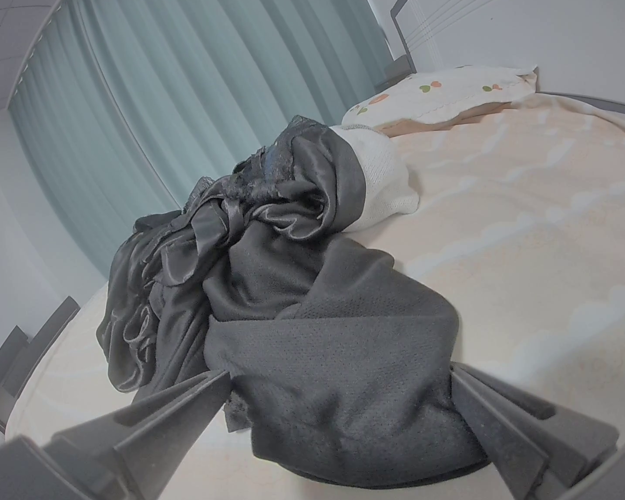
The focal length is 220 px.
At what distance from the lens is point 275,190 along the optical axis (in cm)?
18.2

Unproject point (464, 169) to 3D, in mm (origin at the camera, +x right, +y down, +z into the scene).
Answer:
(176, -96, 222)

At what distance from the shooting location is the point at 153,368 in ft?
0.546

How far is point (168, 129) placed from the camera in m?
1.259

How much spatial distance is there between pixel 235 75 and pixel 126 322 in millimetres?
1450

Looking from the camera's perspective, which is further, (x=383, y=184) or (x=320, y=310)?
(x=383, y=184)

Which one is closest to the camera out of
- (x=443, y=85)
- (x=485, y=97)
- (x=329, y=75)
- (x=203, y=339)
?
(x=203, y=339)

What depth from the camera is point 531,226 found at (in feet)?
0.381

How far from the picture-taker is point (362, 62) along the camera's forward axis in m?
1.072

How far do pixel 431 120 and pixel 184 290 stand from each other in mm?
460

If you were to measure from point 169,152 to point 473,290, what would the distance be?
5.851 ft

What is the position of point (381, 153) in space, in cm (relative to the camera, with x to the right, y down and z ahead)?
(6.6, -9.3, 20.3)

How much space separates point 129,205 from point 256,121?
1.266 m

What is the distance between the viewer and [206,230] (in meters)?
0.180

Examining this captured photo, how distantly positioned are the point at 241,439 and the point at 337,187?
0.182 meters

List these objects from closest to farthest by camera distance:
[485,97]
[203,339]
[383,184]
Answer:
[203,339]
[383,184]
[485,97]

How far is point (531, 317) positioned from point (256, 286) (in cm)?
16.7

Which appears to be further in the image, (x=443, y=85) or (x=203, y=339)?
(x=443, y=85)

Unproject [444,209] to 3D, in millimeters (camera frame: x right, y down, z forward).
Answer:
(118, -38, 183)

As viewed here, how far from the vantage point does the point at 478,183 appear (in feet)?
0.616

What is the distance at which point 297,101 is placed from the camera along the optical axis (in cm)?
117.7

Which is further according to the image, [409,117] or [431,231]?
[409,117]

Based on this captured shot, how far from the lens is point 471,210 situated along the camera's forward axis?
0.532 feet
